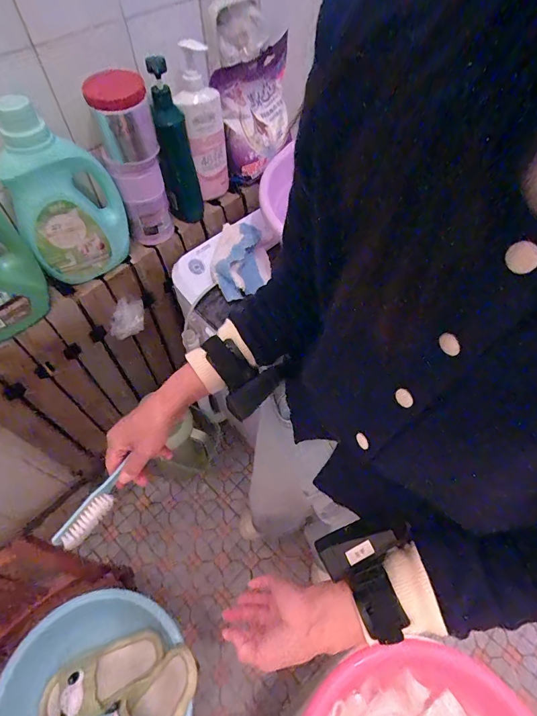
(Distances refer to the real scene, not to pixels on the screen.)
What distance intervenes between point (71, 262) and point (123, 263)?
10.6cm

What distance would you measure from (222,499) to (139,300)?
705 millimetres

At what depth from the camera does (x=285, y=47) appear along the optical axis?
82.4cm

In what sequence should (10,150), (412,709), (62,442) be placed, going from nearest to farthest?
1. (10,150)
2. (412,709)
3. (62,442)

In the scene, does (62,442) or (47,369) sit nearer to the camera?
(47,369)

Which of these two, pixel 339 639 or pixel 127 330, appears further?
pixel 127 330

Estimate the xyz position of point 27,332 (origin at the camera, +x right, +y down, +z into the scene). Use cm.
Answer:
(-40.7, -4.4, 64.0)

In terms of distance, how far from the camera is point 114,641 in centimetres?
75.5

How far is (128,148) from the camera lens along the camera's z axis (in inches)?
26.76

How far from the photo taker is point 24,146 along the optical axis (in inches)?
19.98

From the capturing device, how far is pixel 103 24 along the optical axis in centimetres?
51.5

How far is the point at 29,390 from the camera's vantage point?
0.711 metres

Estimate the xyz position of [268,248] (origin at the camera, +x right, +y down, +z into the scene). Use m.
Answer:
(-0.001, -0.232, 0.800)

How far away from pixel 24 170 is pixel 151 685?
2.887ft

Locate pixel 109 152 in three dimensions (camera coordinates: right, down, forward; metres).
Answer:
(-0.274, -0.355, 0.653)

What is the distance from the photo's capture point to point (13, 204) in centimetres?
52.9

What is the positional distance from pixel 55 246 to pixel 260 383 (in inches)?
16.66

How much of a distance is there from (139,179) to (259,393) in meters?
0.464

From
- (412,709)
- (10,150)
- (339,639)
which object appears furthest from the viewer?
(412,709)

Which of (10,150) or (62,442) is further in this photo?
(62,442)

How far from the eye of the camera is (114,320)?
2.461ft

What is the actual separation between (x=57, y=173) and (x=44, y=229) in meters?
0.084

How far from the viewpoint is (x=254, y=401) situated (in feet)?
1.483
